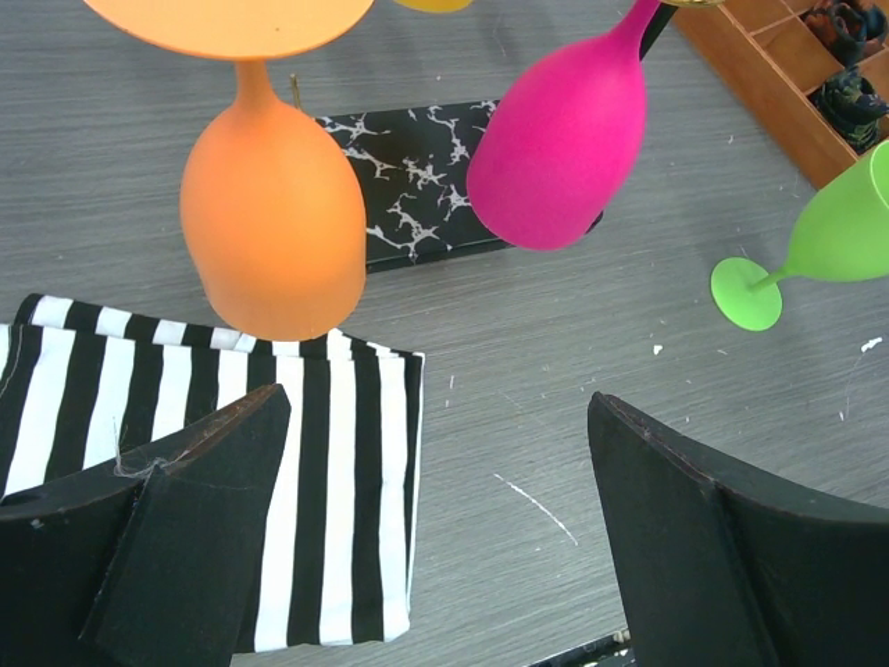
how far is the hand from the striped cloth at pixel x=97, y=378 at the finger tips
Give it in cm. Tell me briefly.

The fingertips are 30.3 cm from the striped cloth at pixel x=97, y=378.

